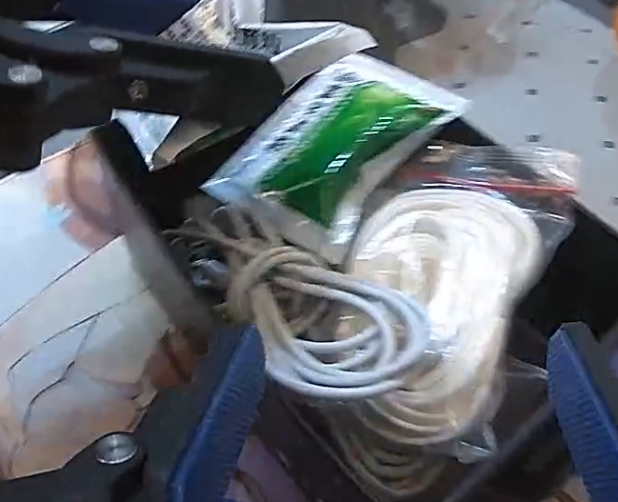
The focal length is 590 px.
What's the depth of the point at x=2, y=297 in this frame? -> 246 millimetres
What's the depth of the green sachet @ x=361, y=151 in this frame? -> 204 millimetres
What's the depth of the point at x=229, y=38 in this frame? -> 175 millimetres
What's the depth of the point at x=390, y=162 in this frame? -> 206 millimetres
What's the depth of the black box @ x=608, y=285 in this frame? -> 178 millimetres
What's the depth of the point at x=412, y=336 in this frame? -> 142 millimetres
